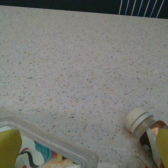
[INFO] distance camera to the white cap located at (137, 118) (inches): 6.1
[INFO] farther of the patterned label located at (44, 150) and the spot at pixel (123, 25): spot at pixel (123, 25)
[INFO] the spot at pixel (126, 69) or the spot at pixel (28, 154) farther away: spot at pixel (126, 69)
[INFO] sensor-to-spot at pixel (65, 83) distance (inches): 8.9
